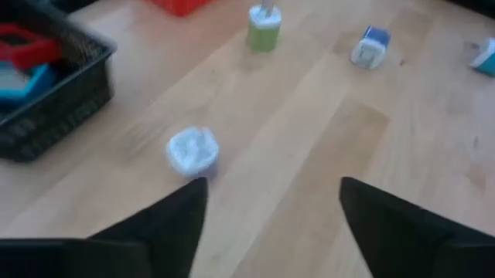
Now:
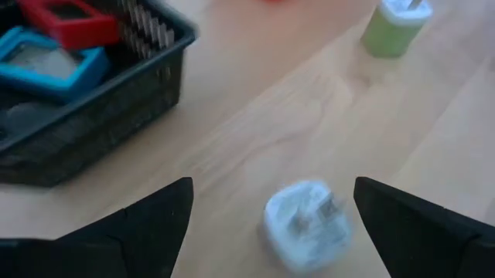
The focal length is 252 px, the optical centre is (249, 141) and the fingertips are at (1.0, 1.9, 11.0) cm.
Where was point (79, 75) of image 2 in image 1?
[31, 85]
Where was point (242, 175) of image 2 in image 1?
[161, 139]
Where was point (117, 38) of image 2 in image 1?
[58, 55]
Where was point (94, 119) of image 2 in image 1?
[49, 111]
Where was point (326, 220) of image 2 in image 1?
[202, 144]
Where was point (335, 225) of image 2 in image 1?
[206, 145]
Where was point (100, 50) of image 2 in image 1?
[46, 66]
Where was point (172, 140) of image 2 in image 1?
[110, 124]
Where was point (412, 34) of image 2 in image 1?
[274, 34]
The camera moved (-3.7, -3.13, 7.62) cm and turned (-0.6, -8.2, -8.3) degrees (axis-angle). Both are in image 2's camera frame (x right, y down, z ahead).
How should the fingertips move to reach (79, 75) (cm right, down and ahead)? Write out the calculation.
In image 1: (31, 85)
Lens distortion: small, but the shift is too small to rely on once the turn is undone
Depth ≈ 14.3 cm
Right of the camera ≈ -9.8 cm
Down from the camera ≈ -3.8 cm
Offset = (right, down, depth) − fingertips = (-9.8, -3.8, 14.3) − (1.0, 1.9, 11.0) = (-10.8, -5.7, 3.3) cm
Between the fingers? no
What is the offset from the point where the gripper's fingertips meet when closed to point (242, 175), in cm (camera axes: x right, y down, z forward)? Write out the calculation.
In image 1: (161, 139)
Lens distortion: small
With the camera's turn undone = (161, 139) rotated by (0.6, 8.2, 8.3) degrees = (201, 127)
Shift in y = 127 − 175 = -48 px
Pixels from centre = 127 − 141 = -14 px
Depth = (focal length × move down − pixels from centre × move ahead) ÷ shift = (252 × (-3.13) − (-14) × 7.62) ÷ (-48) = (-788.76 − (-106.68)) ÷ (-48) = -682.08 ÷ (-48) = 14.2 cm
Right of the camera = (x − centre x) × depth ÷ focal length = (242 − 249) × 14.2 ÷ 252 = -0.4 cm
Down from the camera = (y − centre y) × depth ÷ focal length = (175 − 141) × 14.2 ÷ 252 = 1.9 cm
Offset = (right, down, depth) − fingertips = (-0.4, 1.9, 14.2) − (1.0, 1.9, 11.0) = (-1.4, 0.0, 3.2) cm
Between the fingers? no
